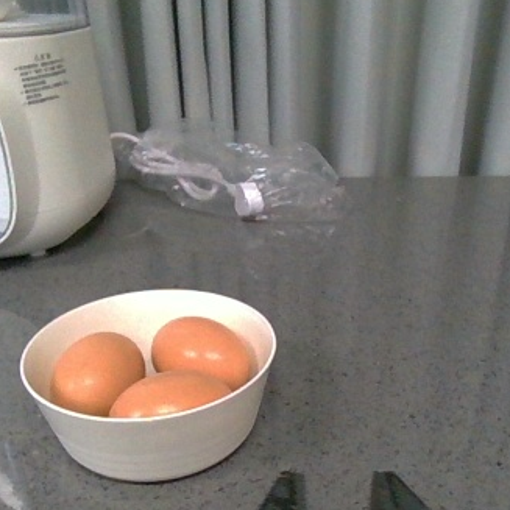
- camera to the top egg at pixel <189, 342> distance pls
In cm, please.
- 30.3 cm.
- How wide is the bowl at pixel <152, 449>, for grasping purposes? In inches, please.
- 4.1 in.
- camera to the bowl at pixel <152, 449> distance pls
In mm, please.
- 253 mm.
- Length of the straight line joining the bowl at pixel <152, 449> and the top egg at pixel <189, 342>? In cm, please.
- 6.7 cm.
